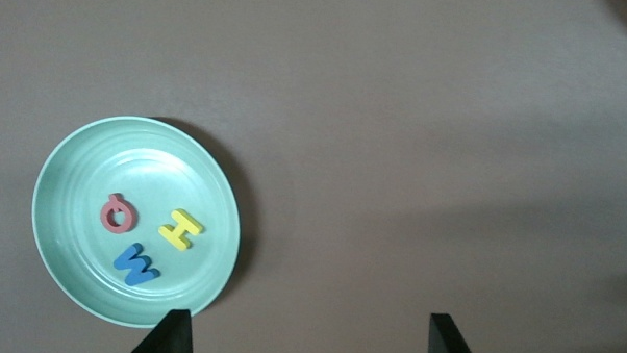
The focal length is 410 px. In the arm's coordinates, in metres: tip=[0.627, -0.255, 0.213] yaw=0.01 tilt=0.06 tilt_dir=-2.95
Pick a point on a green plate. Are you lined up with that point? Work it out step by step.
Green plate: at (138, 157)
Going straight down, the gripper lands at: (340, 223)
Offset right in the picture ≈ -0.191 m
Offset up in the picture ≈ 0.065 m
Picture right, in the arm's axes = (cos(yaw), sin(yaw)) = (cos(0.01), sin(0.01)) = (1.000, 0.010)
Picture up, in the arm's axes = (-sin(yaw), cos(yaw)) = (-0.010, 1.000)
Move = offset right × picture right + offset up × picture up = -0.191 × (1.000, 0.010) + 0.065 × (-0.010, 1.000) = (-0.192, 0.063) m
Goal = tip + move = (0.627, -0.255) + (-0.192, 0.063) = (0.435, -0.192) m
Distance to move = √((-0.192)² + 0.063²) = 0.202 m
Lined up (within 0.02 m)? 0.202 ≥ 0.02, so no
